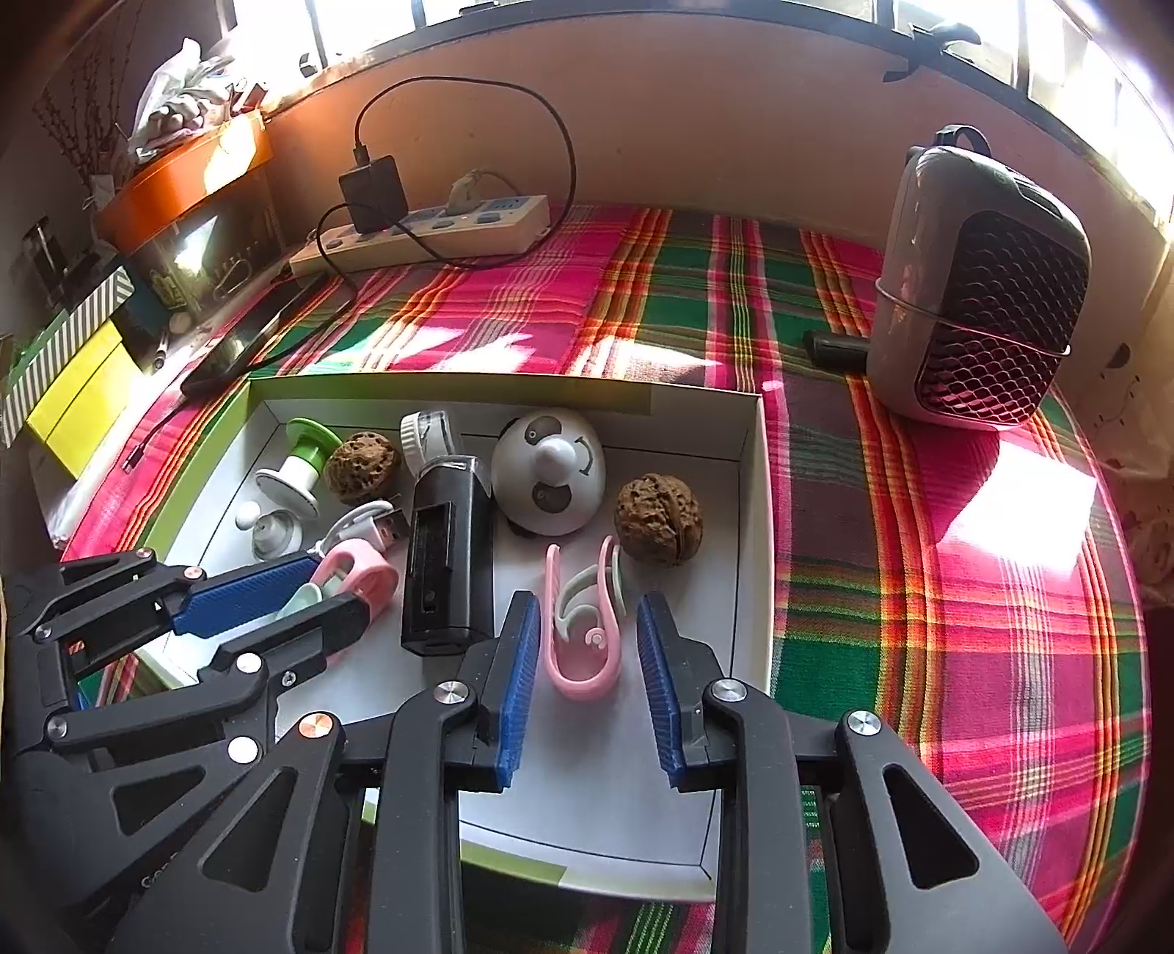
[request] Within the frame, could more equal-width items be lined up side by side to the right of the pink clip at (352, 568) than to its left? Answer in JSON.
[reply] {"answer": "yes"}
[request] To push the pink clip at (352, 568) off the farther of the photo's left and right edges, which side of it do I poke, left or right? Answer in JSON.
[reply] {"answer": "left"}
